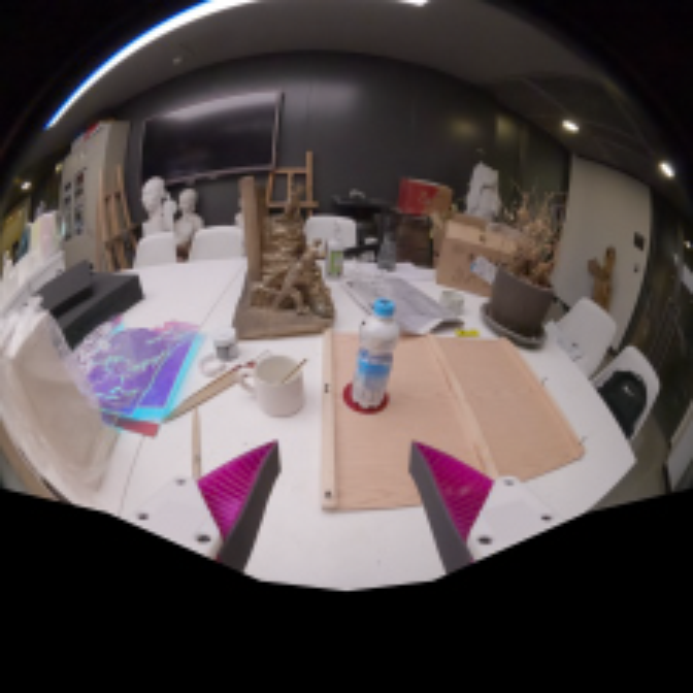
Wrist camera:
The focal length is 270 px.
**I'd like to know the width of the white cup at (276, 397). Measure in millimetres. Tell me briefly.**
Edge to edge, the white cup at (276, 397) spans 86 mm.

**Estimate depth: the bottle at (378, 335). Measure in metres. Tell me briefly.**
The depth of the bottle at (378, 335) is 0.404 m.

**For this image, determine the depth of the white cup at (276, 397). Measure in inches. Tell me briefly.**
In camera coordinates, the white cup at (276, 397) has a depth of 17.3 in.

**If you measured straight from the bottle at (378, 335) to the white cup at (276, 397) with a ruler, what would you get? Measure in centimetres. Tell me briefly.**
The bottle at (378, 335) and the white cup at (276, 397) sit about 19.8 cm from each other.

